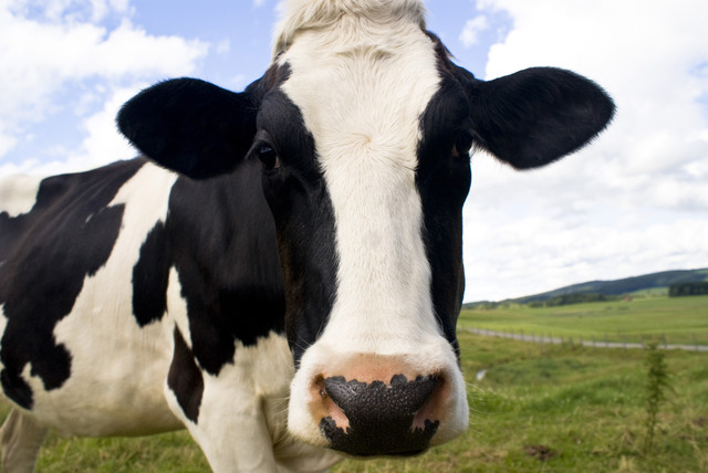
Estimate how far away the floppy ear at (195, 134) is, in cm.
76.0
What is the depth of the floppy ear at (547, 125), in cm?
76.0
